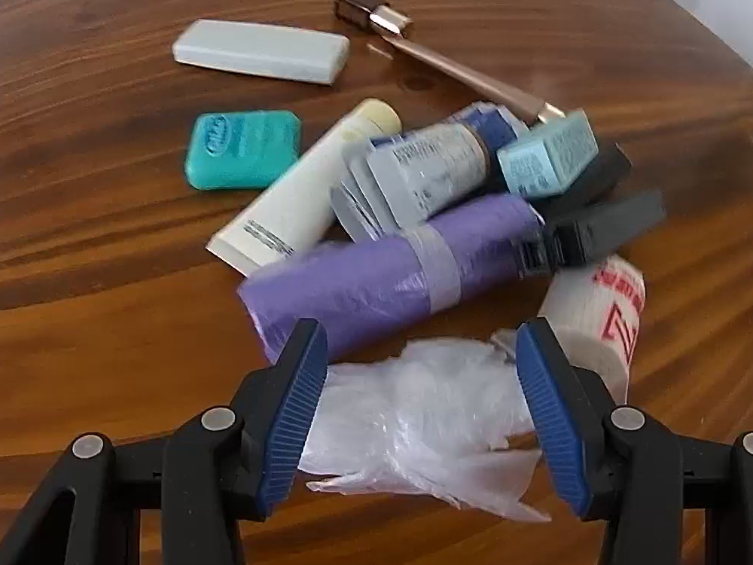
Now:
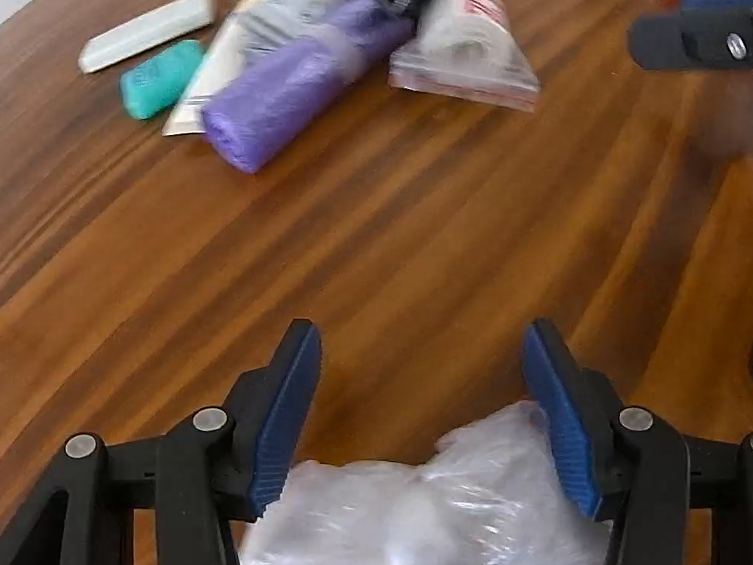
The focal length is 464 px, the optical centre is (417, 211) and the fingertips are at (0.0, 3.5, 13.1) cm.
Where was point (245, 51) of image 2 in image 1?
[337, 193]
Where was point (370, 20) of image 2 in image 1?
[492, 253]
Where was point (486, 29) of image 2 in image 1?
[611, 369]
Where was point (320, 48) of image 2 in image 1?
[415, 269]
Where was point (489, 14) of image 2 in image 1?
[624, 341]
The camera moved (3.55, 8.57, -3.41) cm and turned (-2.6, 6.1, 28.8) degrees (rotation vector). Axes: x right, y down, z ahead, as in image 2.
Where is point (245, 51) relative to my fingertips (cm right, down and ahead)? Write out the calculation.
Same point in image 1: (337, 193)
Lens distortion: too large to triangulate
Depth by eye: about 20.7 cm
Right of the camera: about -8.5 cm
Down from the camera: about -7.8 cm
Offset = (right, down, depth) - fingertips = (-8.5, -7.8, 20.7) - (0.0, 3.5, 13.1) = (-8.5, -11.3, 7.6) cm
Is that point where the fingertips would close? no
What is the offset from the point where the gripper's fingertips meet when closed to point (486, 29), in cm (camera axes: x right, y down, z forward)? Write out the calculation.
Same point in image 1: (611, 369)
Lens distortion: significant, but it mostly cancels in the depth
With the camera's turn undone = (611, 369) rotated by (2.6, -6.1, -28.8) degrees = (599, 246)
Parallax in y = 246 - 29 = 217 px
Pixels from centre = 246 - 211 = 35 px
Depth = (focal length * move down - pixels from centre * move ahead) / parallax = (464 * 8.57 - 35 * (-3.41)) / 217 = (3976.48 - (-119.35)) / 217 = 4095.83 / 217 = 18.9 cm
Right of the camera: about 3.0 cm
Down from the camera: about -7.9 cm
Offset = (right, down, depth) - fingertips = (3.0, -7.9, 18.9) - (0.0, 3.5, 13.1) = (3.0, -11.4, 5.8) cm
Is that point where the fingertips would close? no
